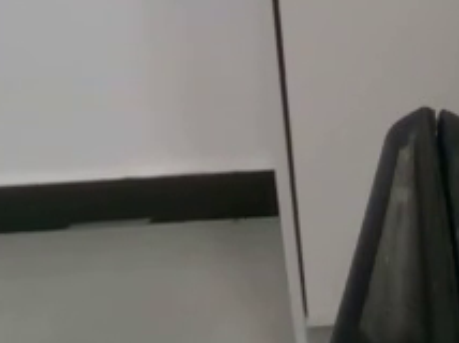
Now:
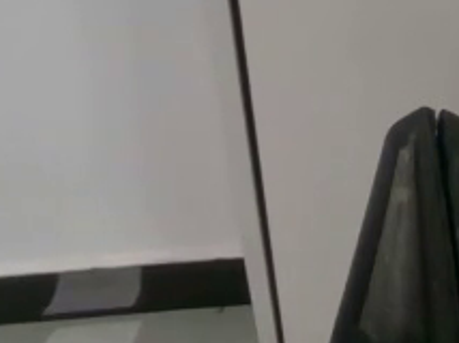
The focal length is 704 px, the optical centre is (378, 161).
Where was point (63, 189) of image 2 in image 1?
[94, 103]
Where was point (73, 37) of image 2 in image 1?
out of view
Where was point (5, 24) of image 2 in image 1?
out of view
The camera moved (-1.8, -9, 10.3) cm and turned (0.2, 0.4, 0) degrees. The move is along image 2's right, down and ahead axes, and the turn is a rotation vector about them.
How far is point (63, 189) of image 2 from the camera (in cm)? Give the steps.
Match in image 1: (94, 103)
Lens distortion: small
With the camera's turn undone = (94, 103) rotated by (-0.2, -0.4, 0) degrees = (88, 105)
Parallax in y = 105 - 189 = -84 px
Pixels from centre = 105 - 161 = -56 px
Depth = (focal length · move down - pixels from centre · move ahead) / parallax = (704 · (-9) - (-56) · 10.3) / (-84) = (-6336 - (-576.8)) / (-84) = -5759.2 / (-84) = 68.6 cm
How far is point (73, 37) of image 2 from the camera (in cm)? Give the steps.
Match in image 1: out of view, so can't triangulate
Depth by eye ≈ 57.7 cm
